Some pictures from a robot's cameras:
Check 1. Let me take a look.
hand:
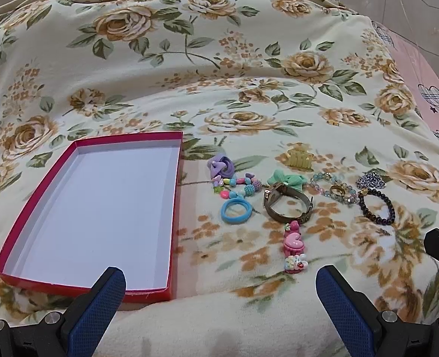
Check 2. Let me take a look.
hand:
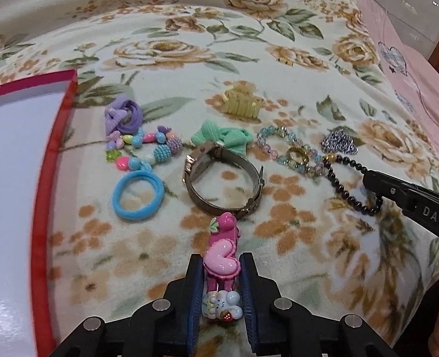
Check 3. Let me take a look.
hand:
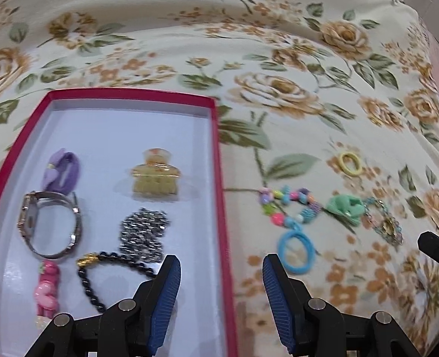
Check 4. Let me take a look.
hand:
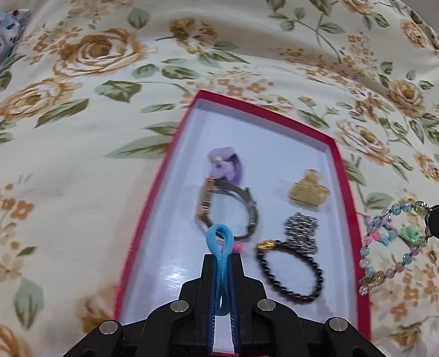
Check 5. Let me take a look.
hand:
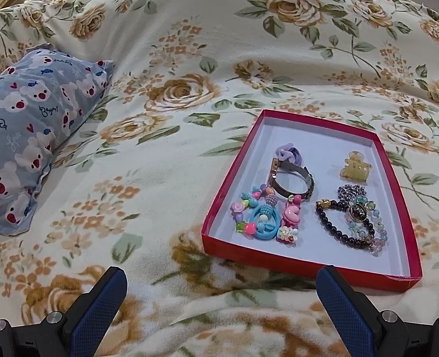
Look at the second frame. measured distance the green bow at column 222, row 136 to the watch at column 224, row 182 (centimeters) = 4
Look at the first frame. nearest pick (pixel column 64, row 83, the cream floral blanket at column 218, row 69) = pixel column 64, row 83
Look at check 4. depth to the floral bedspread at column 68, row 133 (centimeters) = 27
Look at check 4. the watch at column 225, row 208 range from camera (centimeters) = 23
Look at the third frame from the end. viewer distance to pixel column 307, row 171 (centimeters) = 27
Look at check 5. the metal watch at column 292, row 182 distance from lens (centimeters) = 30
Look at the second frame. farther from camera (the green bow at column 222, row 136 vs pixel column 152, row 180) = green bow at column 222, row 136
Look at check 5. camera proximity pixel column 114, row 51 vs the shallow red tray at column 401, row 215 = shallow red tray at column 401, row 215
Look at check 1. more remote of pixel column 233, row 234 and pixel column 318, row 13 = pixel column 318, row 13
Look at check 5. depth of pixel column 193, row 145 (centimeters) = 41
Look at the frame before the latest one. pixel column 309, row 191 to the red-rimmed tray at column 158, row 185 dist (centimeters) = 16
